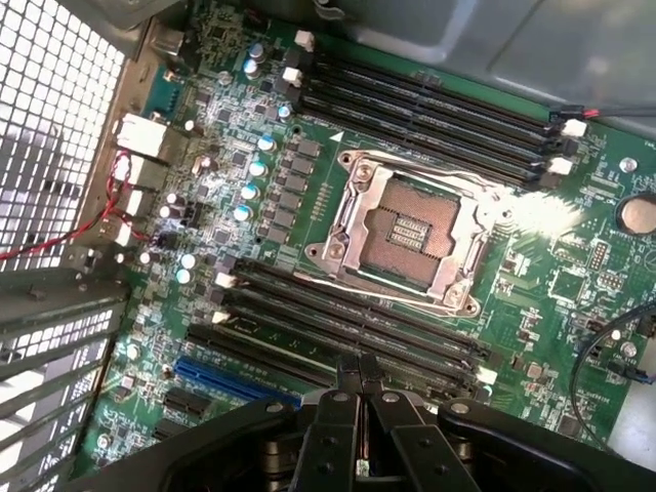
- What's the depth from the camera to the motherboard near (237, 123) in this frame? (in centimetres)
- 23.2 cm
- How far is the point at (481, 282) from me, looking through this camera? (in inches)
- 8.8 in
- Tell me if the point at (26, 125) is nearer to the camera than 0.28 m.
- yes
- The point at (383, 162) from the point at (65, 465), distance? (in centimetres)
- 25.6 cm
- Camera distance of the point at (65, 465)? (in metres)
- 0.236 m
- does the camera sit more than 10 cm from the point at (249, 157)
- yes
